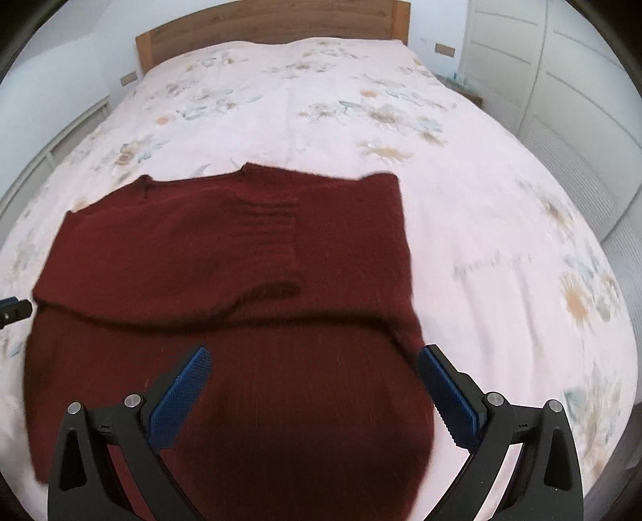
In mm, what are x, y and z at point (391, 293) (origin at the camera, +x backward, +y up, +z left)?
(-179, -16, -56)

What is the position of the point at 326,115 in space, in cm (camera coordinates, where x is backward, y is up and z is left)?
(-40.5, 30.3, -1.8)

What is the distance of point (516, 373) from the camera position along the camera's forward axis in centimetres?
15.5

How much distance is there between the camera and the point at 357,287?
0.184 m

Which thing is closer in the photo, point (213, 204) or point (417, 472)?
point (417, 472)

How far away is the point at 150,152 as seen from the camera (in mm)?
369

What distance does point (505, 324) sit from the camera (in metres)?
0.181

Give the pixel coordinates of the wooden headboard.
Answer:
(273, 20)

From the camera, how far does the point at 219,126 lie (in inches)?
15.93

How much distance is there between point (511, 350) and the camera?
16.7 cm

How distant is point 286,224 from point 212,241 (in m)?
0.070

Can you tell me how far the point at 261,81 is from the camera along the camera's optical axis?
0.617 metres

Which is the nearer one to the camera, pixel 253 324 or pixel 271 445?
pixel 271 445

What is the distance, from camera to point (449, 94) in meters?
0.602

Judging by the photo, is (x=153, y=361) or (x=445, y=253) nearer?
(x=153, y=361)

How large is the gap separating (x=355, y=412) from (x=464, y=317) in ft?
0.416

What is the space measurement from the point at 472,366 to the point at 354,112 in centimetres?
47.4

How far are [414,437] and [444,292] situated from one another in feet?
0.424
